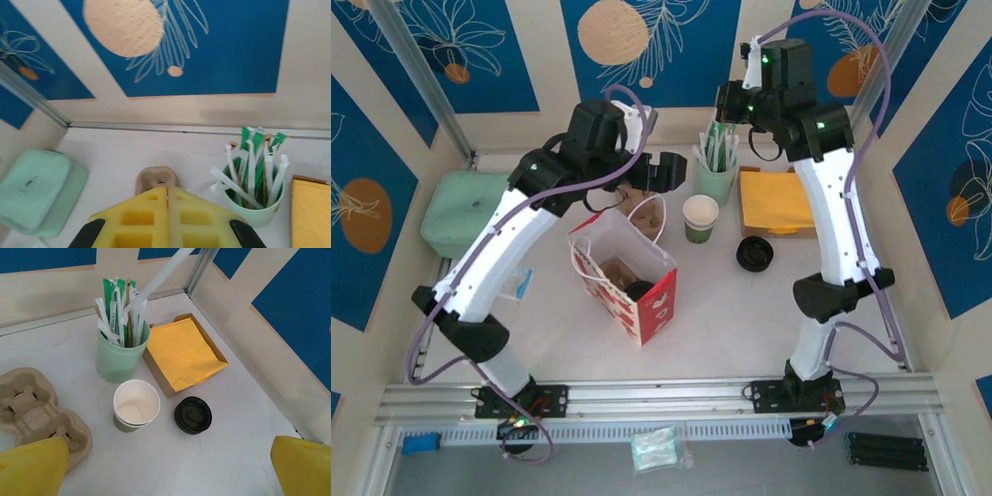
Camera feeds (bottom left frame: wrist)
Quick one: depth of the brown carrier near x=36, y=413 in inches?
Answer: 14.0
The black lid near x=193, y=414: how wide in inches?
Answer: 3.7
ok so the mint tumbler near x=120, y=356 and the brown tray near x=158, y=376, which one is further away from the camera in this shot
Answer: brown tray
